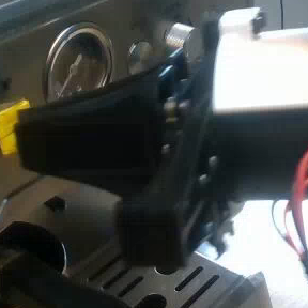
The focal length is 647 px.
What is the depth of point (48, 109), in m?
0.261
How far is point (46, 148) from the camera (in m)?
0.261
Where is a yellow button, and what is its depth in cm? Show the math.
Pixel: (9, 124)
Edges: (1, 149), (14, 103)
Size in pixels = sqrt((14 - 1)^2 + (149 - 103)^2) = 48 px
Physical size: about 2.0 cm
Depth = focal length * physical size / size in pixels = 647 * 2.0 / 48 = 27.0 cm
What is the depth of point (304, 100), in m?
0.215
